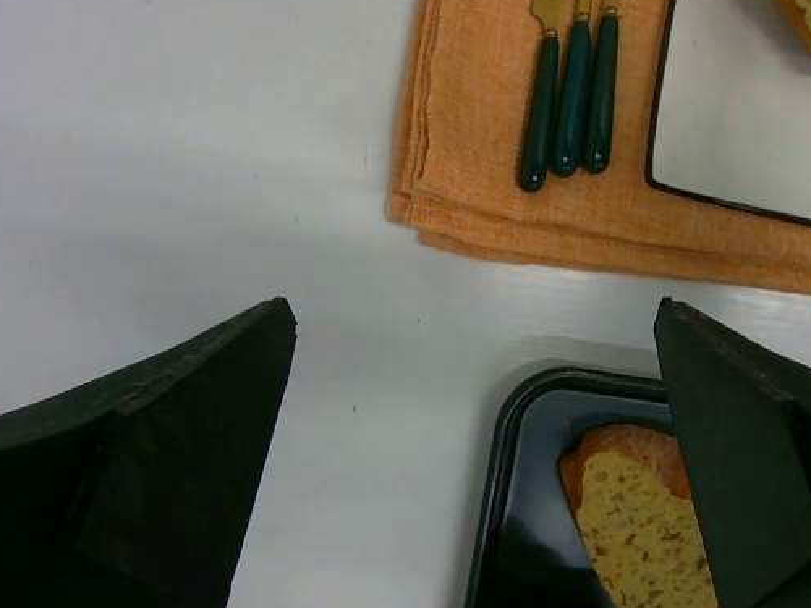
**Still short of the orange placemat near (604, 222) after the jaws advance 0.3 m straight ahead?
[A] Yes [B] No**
B

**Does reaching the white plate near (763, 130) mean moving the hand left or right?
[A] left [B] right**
B

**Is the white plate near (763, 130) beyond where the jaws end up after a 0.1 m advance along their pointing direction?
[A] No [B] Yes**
B

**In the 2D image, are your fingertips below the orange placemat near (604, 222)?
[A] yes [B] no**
A

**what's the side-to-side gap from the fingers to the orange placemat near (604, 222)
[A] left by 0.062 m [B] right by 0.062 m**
B

